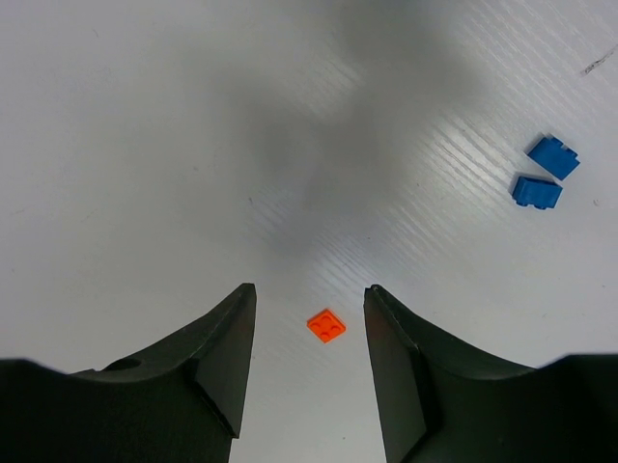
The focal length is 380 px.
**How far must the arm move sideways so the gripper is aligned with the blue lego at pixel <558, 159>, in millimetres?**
right: 102 millimetres

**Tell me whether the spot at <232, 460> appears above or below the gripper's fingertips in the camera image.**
below

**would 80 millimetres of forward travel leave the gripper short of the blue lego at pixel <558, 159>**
nope

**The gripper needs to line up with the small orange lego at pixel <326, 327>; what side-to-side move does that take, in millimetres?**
right: 9 millimetres

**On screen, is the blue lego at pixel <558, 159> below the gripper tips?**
nope

